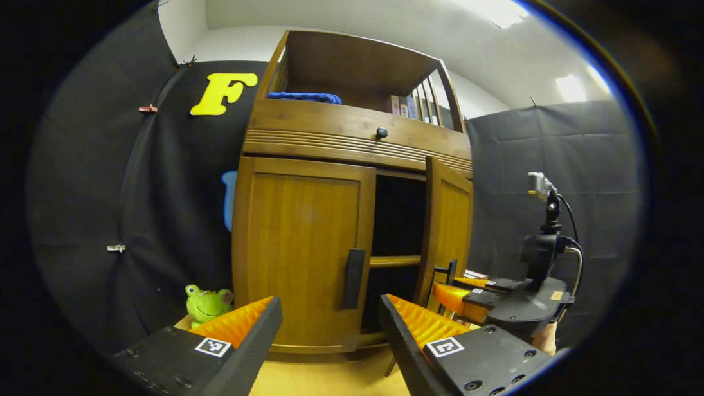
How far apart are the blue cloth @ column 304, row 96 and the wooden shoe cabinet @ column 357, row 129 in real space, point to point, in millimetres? 182
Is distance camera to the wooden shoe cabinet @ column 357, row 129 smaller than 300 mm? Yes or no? No.
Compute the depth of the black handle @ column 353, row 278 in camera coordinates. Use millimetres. 372
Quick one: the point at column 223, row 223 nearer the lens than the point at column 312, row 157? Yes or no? No.
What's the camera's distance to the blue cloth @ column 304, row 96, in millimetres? 459
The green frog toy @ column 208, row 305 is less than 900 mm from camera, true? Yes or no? Yes.
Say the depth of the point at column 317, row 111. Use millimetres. 419
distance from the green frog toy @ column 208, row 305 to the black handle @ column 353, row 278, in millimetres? 457
